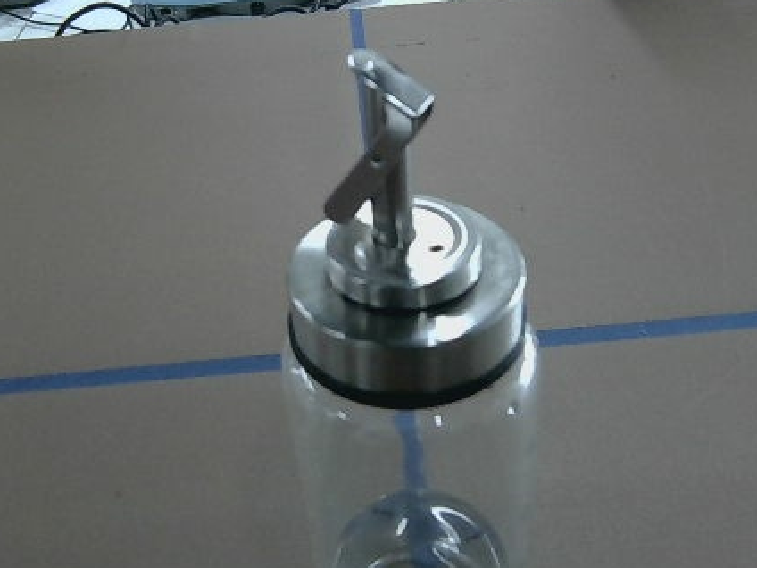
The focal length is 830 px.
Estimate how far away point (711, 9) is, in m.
0.65
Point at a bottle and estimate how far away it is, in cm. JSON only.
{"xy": [411, 345], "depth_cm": 15.9}
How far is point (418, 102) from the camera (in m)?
0.15
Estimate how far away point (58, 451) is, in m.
0.35
